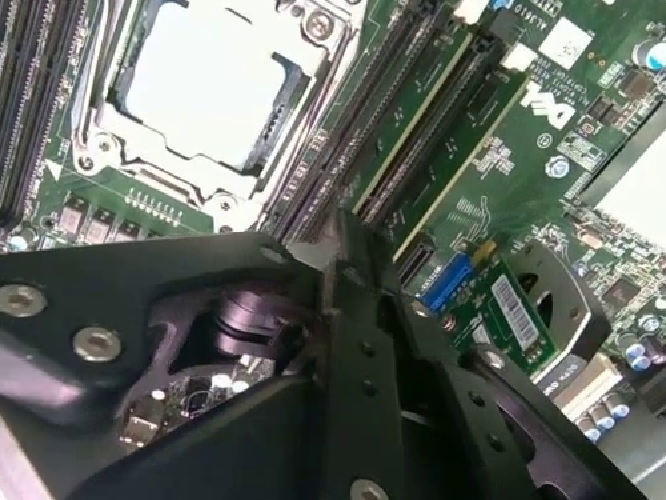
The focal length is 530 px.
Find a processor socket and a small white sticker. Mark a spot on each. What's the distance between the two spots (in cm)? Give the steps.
Processor socket: pixel (228, 62), depth ≈ 16.6 cm
Small white sticker: pixel (568, 42), depth ≈ 16.8 cm
Gap in the image plane ≈ 10.9 cm
Depth gap = 16.8 − 16.6 = 0.2 cm
Straight-line distance = √(gap in the image plane² + depth gap²) = √(10.9² + 0.2²) = 10.9 cm
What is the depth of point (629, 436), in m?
0.25
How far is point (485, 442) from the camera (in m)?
0.09
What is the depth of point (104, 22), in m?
0.16
